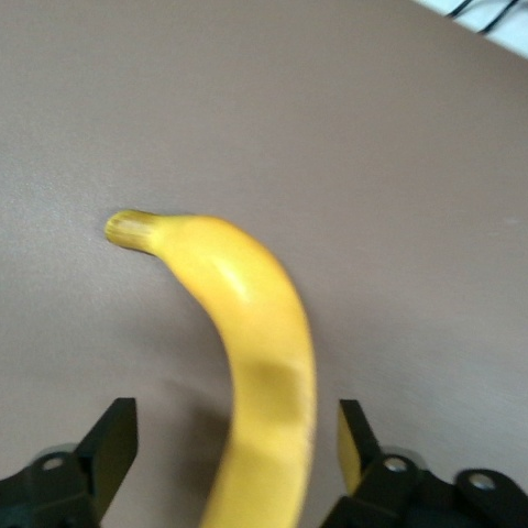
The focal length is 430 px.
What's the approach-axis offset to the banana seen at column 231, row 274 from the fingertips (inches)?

0.7

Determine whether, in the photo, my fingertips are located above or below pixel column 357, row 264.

below

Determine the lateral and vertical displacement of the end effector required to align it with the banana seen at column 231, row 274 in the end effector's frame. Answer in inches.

left 0.1, then up 2.3

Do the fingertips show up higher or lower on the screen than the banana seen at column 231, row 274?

lower

